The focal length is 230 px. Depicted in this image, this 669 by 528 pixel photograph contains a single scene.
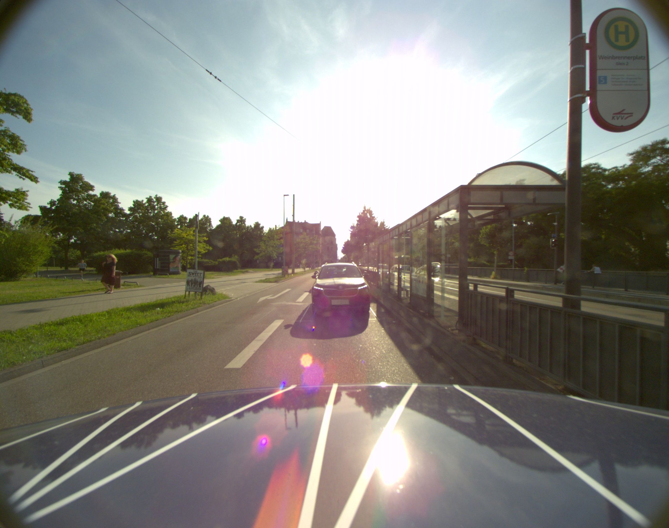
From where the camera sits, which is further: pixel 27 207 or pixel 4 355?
pixel 27 207

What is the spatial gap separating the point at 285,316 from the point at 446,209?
18.0 ft

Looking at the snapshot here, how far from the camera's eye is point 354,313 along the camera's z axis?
7.62 meters

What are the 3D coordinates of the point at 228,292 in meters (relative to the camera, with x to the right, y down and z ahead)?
(-5.91, 1.44, 12.94)

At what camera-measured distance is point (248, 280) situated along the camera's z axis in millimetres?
20408

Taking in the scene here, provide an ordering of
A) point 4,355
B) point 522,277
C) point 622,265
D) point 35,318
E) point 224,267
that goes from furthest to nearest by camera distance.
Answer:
point 224,267 > point 622,265 > point 522,277 > point 35,318 > point 4,355

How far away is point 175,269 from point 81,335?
72.2ft

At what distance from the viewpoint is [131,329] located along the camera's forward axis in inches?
225

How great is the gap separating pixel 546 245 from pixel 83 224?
188ft

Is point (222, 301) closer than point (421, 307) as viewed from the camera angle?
No

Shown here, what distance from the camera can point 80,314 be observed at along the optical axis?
707 cm

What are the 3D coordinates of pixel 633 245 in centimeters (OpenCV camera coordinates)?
(2747, -200, 2167)

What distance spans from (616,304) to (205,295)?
17.1 meters

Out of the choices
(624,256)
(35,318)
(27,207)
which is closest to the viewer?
(35,318)

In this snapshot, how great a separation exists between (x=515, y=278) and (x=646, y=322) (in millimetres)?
12684

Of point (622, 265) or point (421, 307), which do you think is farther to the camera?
point (622, 265)

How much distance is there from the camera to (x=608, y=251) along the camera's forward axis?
21.9m

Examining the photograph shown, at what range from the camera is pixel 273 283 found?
19.3m

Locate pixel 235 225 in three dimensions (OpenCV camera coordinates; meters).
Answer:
(-24.75, -10.07, 58.04)

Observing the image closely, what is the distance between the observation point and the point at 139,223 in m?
41.2

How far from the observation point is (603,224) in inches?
808

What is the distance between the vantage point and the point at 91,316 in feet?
22.4

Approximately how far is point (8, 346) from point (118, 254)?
2703 centimetres
